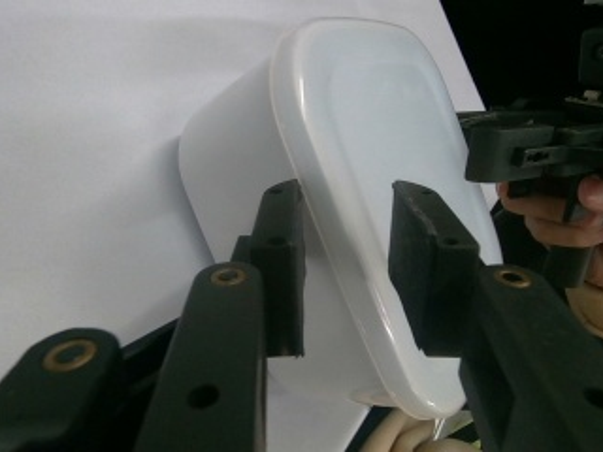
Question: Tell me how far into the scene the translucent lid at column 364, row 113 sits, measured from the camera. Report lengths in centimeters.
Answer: Somewhere near 11.8 cm.

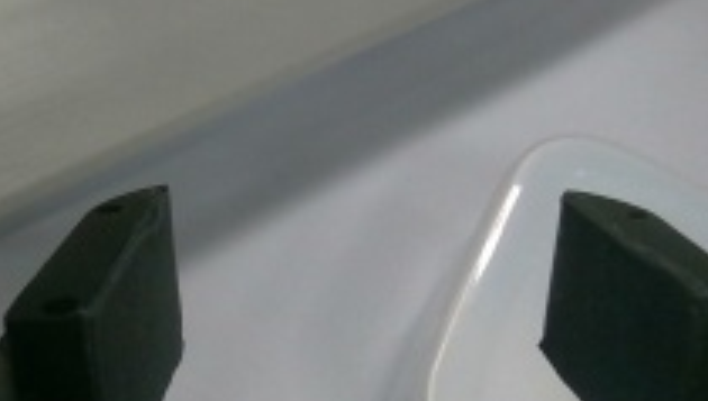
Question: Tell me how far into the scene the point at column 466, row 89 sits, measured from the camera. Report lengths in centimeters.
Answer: Somewhere near 31.7 cm.

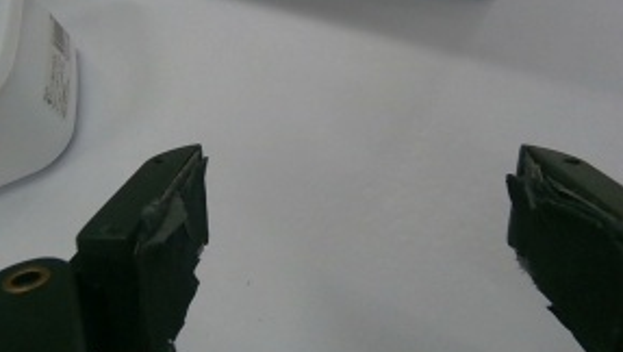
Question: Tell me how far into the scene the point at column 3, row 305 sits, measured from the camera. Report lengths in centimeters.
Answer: Somewhere near 6.3 cm.

